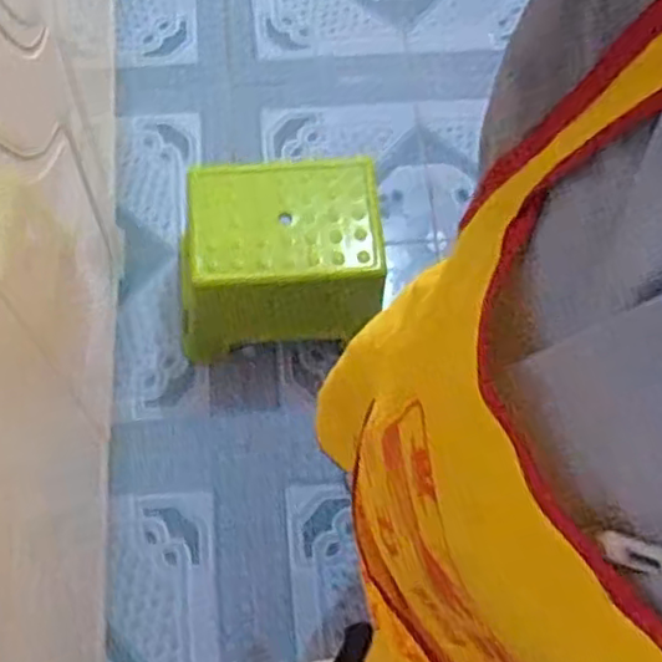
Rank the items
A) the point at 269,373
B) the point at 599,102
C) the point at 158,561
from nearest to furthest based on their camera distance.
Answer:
the point at 599,102 → the point at 158,561 → the point at 269,373

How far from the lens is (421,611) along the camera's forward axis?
0.523 metres

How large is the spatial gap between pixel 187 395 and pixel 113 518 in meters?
0.262

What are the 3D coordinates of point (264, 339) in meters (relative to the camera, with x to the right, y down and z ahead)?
(-0.132, 0.014, 1.537)

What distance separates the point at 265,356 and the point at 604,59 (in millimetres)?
1360

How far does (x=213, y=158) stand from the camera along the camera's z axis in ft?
5.842

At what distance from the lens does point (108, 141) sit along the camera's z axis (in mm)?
1684

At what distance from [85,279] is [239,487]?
504mm

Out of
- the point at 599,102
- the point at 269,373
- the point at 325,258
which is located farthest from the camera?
the point at 269,373

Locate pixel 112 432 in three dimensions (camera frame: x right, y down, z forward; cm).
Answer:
(-40.6, 18.7, 144.9)

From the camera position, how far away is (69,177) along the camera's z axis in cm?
158.2

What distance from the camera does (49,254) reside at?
4.921ft

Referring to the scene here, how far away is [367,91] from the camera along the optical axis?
1.849 m

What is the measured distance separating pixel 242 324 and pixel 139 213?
369mm

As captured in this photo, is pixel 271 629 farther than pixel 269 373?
No

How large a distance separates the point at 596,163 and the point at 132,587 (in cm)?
135.3

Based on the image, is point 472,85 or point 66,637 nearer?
point 66,637

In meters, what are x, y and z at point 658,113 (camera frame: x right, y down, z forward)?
(0.093, -0.063, 0.235)

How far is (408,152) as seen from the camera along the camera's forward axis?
1888 mm

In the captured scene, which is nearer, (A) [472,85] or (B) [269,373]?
(B) [269,373]

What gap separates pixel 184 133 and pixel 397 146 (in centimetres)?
50.2

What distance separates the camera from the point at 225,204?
4.484ft

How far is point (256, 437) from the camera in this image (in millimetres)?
1525
